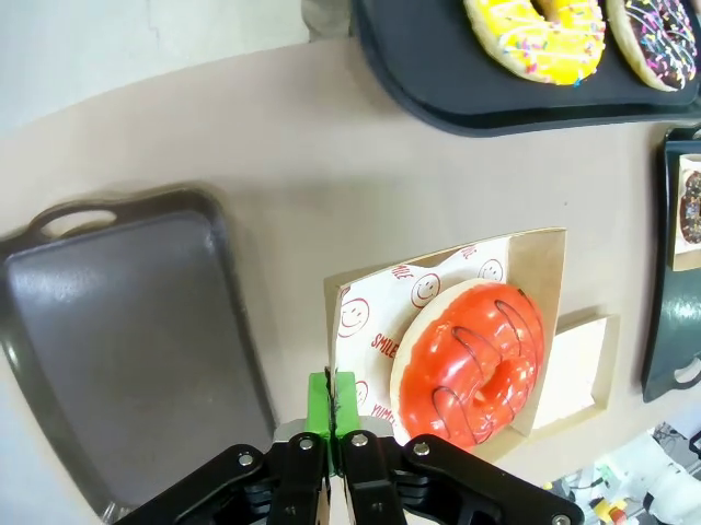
Q: Please tell me the depth of the red donut @ [470, 360] as seen from the camera.
a: 29.6cm b: 55.7cm c: 15.7cm
A: c
Q: How far do you reckon the red donut @ [470, 360] is from pixel [103, 102]?
a: 35.3cm b: 22.1cm
A: a
Q: How much extra distance from the camera does pixel [337, 104] have compared with pixel [390, 463]?
a: 15.1cm b: 22.5cm
A: b
Q: please estimate depth for pixel [103, 102]
a: 18.8cm b: 28.8cm
A: b
Q: What depth would a depth sensor at the camera report for pixel [99, 330]?
a: 33.6cm b: 56.4cm c: 20.0cm
A: a
Q: Length of the straight line joining pixel [390, 463] and pixel [337, 104]?
a: 11.4cm b: 18.4cm c: 29.8cm d: 7.0cm
A: c
Q: farther from camera: pixel [431, 265] than pixel [84, 392]?
a: No b: Yes
A: a
Q: Estimate the camera's range to pixel [524, 160].
a: 71.6cm b: 35.7cm
A: b
